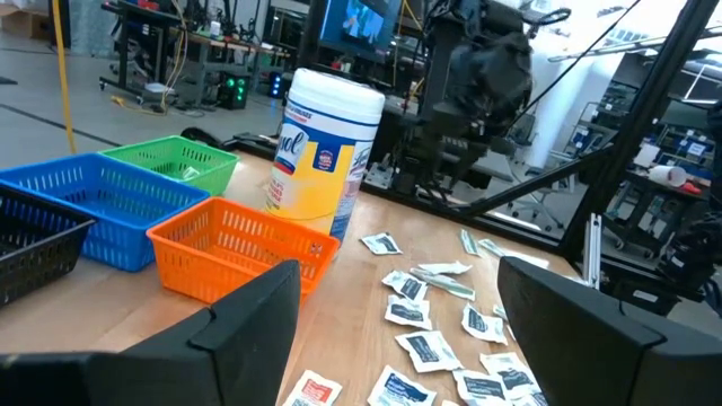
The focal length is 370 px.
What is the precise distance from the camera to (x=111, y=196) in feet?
1.378

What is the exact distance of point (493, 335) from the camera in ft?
1.332

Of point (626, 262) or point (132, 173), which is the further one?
point (626, 262)

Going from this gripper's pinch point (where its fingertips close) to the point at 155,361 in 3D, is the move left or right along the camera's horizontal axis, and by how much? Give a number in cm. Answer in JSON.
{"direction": "left", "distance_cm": 3.6}

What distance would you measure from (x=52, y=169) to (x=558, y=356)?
0.462m

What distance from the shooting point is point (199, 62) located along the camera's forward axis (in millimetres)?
3509

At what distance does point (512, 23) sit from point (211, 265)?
1.676 feet

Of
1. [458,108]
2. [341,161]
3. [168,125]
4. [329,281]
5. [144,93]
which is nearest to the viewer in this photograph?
[341,161]

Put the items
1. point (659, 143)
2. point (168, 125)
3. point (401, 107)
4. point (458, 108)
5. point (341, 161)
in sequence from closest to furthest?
point (341, 161), point (458, 108), point (401, 107), point (168, 125), point (659, 143)

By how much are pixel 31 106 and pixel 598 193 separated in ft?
11.382

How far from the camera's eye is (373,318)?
37.7 cm

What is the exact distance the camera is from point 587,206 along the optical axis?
70.5 centimetres

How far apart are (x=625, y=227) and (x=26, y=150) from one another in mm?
4837

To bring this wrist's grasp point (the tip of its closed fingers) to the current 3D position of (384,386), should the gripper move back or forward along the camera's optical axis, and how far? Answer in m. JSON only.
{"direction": "forward", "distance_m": 0.187}

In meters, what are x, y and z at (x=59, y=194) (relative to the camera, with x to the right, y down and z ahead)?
(-0.318, -0.013, 0.377)

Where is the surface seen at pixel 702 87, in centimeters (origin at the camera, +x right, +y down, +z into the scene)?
(344.0, -121.9, 368.1)

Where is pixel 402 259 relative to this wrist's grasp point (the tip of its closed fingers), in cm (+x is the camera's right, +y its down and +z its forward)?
(4.4, 5.6, 40.9)

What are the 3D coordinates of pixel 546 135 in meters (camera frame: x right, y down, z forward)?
(1.837, -0.718, 3.658)

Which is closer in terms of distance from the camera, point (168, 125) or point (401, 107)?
point (401, 107)

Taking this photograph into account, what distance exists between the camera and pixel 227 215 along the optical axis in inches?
15.69

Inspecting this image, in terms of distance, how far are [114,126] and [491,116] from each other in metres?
2.984

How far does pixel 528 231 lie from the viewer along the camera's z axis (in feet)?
2.545

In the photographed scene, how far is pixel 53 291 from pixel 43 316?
2.9 centimetres

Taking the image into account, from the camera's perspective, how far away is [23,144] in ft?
6.738

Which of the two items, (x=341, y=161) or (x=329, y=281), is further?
(x=329, y=281)

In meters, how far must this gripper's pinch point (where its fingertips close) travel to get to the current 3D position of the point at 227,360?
0.058

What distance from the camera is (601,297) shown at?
0.247 feet
